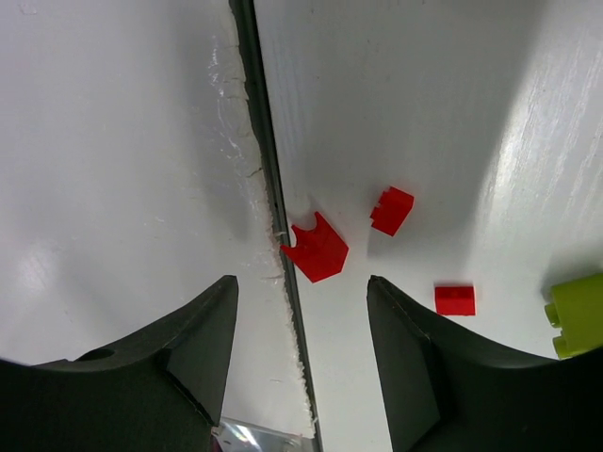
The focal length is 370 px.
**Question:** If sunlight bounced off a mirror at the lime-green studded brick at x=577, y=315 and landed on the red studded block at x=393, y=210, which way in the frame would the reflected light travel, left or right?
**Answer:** left

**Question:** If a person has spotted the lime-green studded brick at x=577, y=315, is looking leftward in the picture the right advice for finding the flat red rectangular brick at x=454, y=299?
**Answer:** yes

